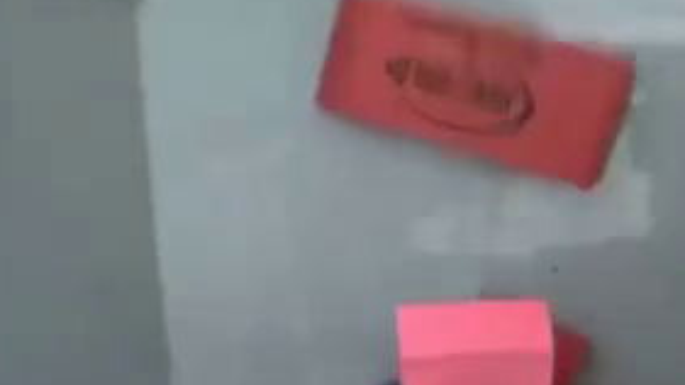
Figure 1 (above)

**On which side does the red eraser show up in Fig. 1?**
right

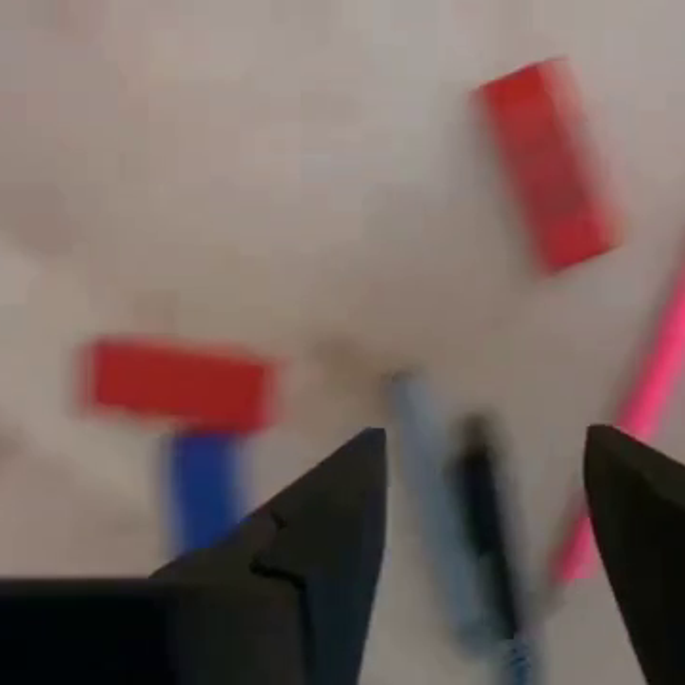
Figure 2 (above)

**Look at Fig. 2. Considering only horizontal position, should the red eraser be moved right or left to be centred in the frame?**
left

